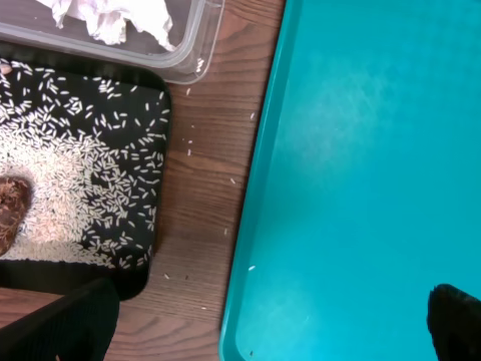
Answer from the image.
**Question:** In the left-right direction, how far is the white napkin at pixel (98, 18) from the fingers, in centimeters? Reply in plain English.
**Answer:** To line the gripper up with the white napkin, it needs to move 13.2 centimetres to the left.

